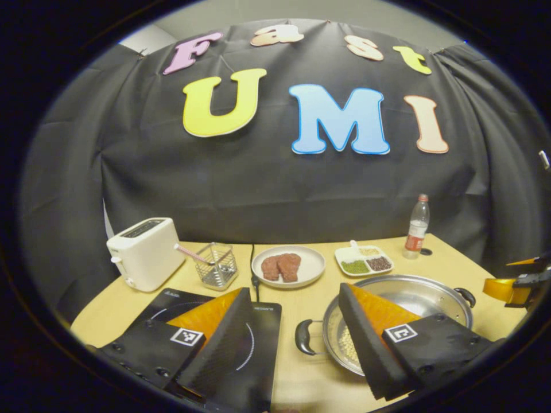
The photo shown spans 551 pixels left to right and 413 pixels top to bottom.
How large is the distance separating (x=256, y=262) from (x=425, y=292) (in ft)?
1.591

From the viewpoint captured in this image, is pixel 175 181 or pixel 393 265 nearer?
pixel 393 265

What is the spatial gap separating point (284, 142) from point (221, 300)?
601 mm

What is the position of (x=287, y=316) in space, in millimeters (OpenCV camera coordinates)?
(21, 277, 337)

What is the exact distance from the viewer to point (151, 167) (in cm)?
64.7

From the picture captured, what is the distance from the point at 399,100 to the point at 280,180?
654mm

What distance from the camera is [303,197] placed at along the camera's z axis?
647mm

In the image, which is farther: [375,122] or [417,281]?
[375,122]

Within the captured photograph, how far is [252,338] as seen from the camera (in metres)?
0.236

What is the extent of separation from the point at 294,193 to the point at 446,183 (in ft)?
2.311

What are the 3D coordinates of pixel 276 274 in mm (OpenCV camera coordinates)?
(0, 218, 486)

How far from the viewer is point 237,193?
66.2 centimetres

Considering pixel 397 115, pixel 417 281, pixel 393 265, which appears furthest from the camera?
pixel 397 115

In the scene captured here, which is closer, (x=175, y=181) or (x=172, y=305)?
(x=172, y=305)

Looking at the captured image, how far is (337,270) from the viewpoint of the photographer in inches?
19.39

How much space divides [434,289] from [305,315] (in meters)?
0.301

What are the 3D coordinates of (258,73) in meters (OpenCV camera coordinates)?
(-0.083, -0.613, 0.559)

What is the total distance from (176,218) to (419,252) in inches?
37.03

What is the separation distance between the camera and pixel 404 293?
28.6 cm

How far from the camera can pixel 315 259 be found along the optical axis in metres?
0.549

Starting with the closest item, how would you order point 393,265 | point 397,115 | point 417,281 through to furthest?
point 417,281 < point 393,265 < point 397,115

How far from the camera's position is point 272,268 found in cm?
51.3

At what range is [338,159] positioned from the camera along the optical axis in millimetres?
605
